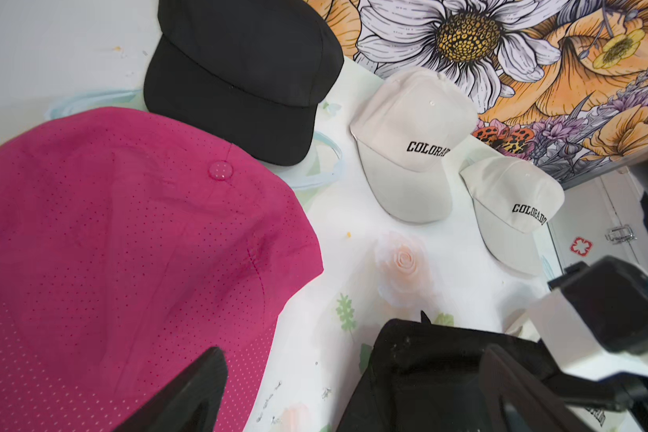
measured fingertip distance to the cap @ (418,116): 13 in.
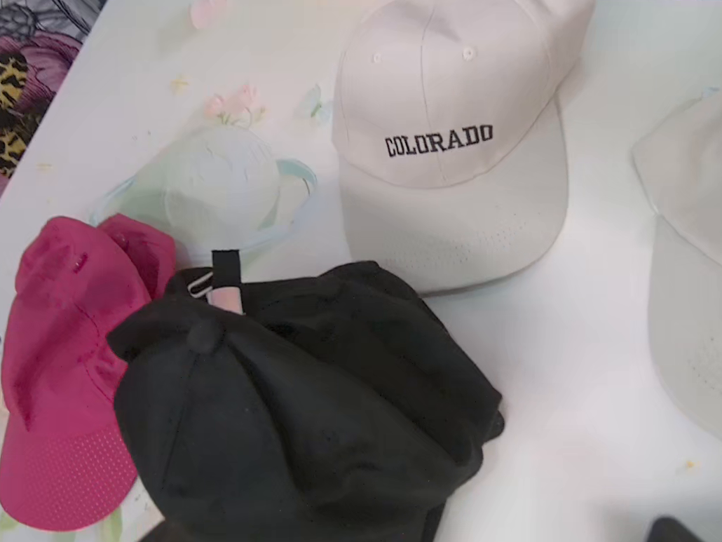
measured fingertip distance to the pink cap @ (89,272): 15 in.
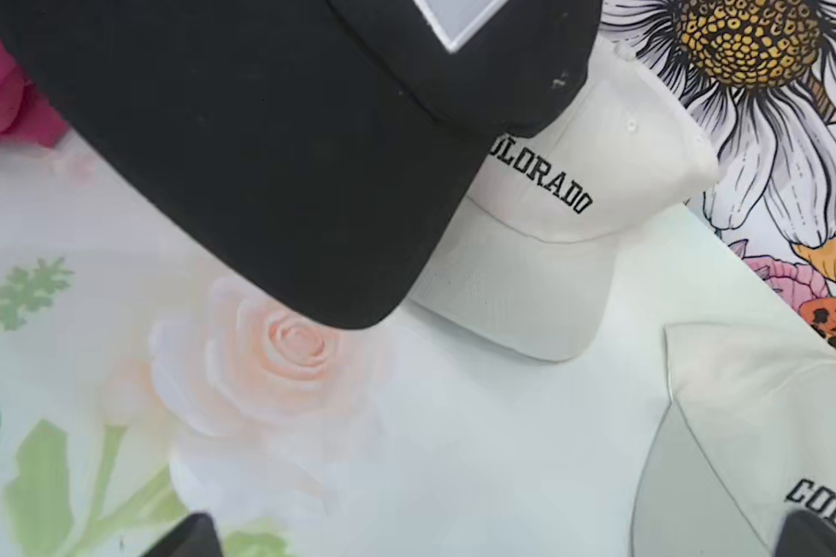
measured fingertip distance to the fabric @ (790,429): 11 in.
